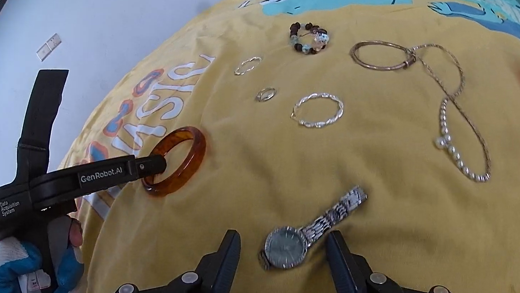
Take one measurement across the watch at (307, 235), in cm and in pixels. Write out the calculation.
Actual size ≈ 5.3 cm
Edges: (263, 259), (349, 214)
Size in pixels = √((349 − 263)² + (259 − 214)²) = 97 px
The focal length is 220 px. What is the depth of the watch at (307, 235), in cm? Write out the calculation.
Distance = focal length × actual size / size in pixels = 220 × 5.3 / 97 = 12.0 cm
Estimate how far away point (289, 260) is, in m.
0.11
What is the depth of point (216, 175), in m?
0.16
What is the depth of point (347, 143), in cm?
14.1
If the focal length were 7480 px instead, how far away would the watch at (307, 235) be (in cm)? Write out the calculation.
Distance = focal length × actual size / size in pixels = 7480 × 5.3 / 97 = 408.7 cm
